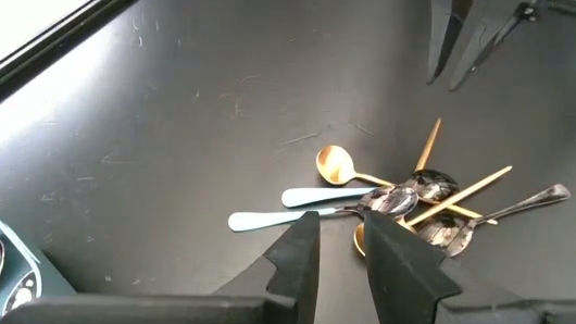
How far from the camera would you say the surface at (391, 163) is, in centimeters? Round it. about 35 cm
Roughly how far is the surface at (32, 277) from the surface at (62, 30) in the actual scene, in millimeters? about 340 mm
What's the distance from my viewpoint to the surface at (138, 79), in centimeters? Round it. about 43 cm
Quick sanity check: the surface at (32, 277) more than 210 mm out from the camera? yes
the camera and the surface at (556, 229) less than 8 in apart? no
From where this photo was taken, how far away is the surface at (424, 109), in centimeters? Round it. about 39 cm
